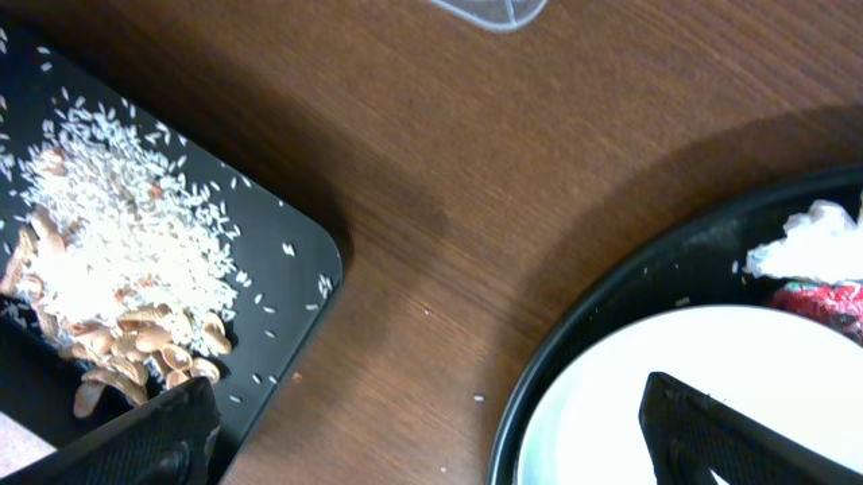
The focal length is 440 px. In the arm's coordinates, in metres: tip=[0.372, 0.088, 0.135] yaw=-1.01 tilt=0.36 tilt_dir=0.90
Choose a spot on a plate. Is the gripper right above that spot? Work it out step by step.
Plate: pixel (759, 357)
Where the gripper would land: (463, 274)
Gap right in the picture ≈ 0.148 m
Gap up in the picture ≈ -0.036 m
Picture right, in the arm's axes = (cos(yaw), sin(yaw)) = (cos(-1.01), sin(-1.01)) = (0.532, -0.847)
Picture up, in the arm's axes = (-sin(yaw), cos(yaw)) = (0.847, 0.532)
Move = gap right × picture right + gap up × picture up = 0.148 × (0.532, -0.847) + (-0.036) × (0.847, 0.532) = (0.048, -0.145) m
Goal = tip + move = (0.372, 0.088) + (0.048, -0.145) = (0.420, -0.057) m
Length of the move = √(0.048² + (-0.145)²) = 0.153 m
Lined up (within 0.02 m)? 0.153 ≥ 0.02, so no
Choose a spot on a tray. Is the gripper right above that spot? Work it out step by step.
Tray: pixel (46, 82)
Where the gripper would land: (463, 274)
Gap right in the picture ≈ -0.235 m
Gap up in the picture ≈ 0.104 m
Picture right, in the arm's axes = (cos(yaw), sin(yaw)) = (cos(-1.01), sin(-1.01)) = (0.532, -0.847)
Picture up, in the arm's axes = (-sin(yaw), cos(yaw)) = (0.847, 0.532)
Move = gap right × picture right + gap up × picture up = -0.235 × (0.532, -0.847) + 0.104 × (0.847, 0.532) = (-0.037, 0.254) m
Goal = tip + move = (0.372, 0.088) + (-0.037, 0.254) = (0.335, 0.342) m
Length of the move = √((-0.037)² + 0.254²) = 0.257 m
Lined up (within 0.02 m)? 0.257 ≥ 0.02, so no
